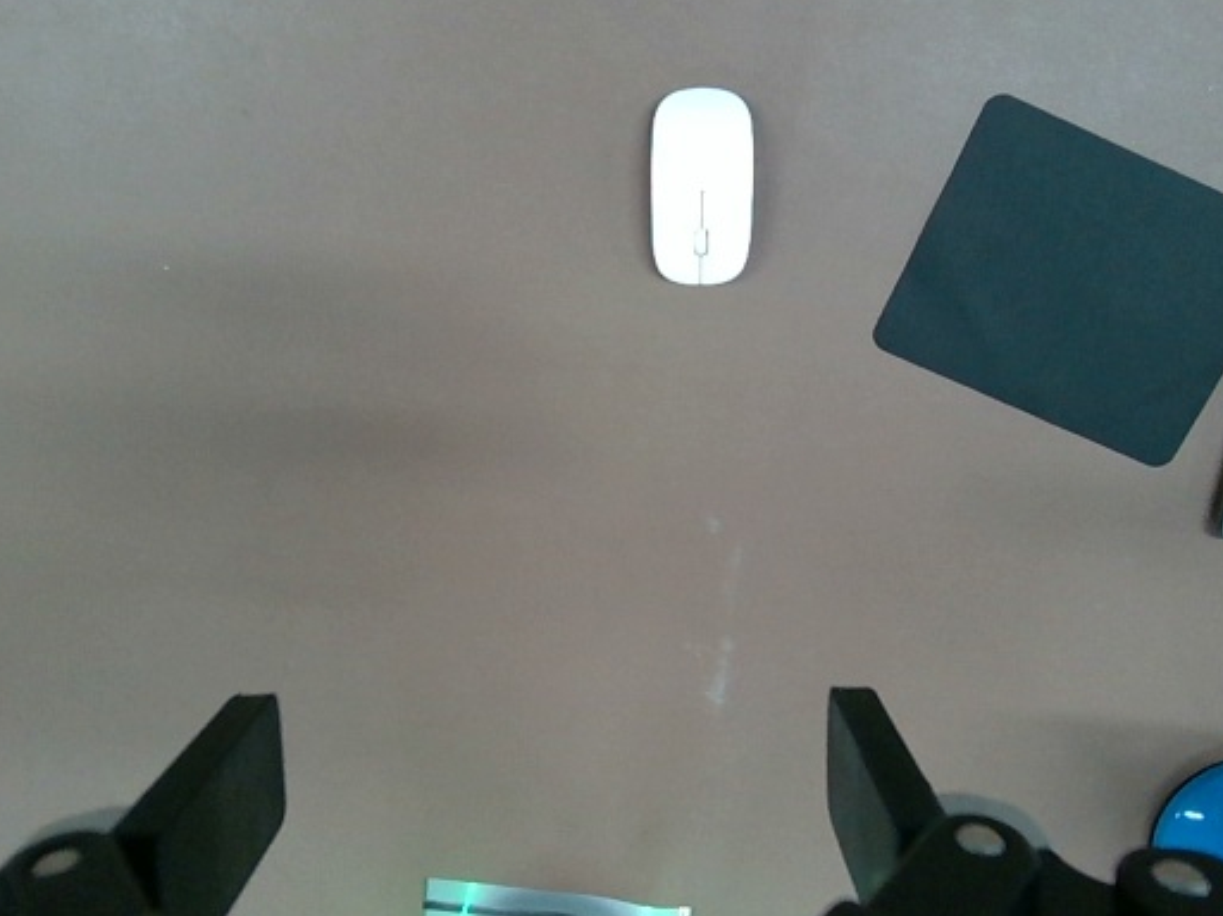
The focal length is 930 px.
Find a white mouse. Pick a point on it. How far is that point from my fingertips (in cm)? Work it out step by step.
Where the fingertips would meet: pixel (559, 708), depth ≈ 16.4 cm
White mouse: pixel (702, 127), depth ≈ 52.0 cm
Forward = object depth - fingertip depth = 52.0 - 16.4 = 35.6 cm
Right of the fingertips ≈ 5.8 cm
Down from the fingertips ≈ -19.2 cm
Distance = √(forward² + right² + down²) = √(35.6² + 5.8² + (-19.2)²) = 40.9 cm
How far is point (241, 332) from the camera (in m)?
0.575
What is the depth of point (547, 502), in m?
0.595
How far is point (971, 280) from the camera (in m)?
0.551
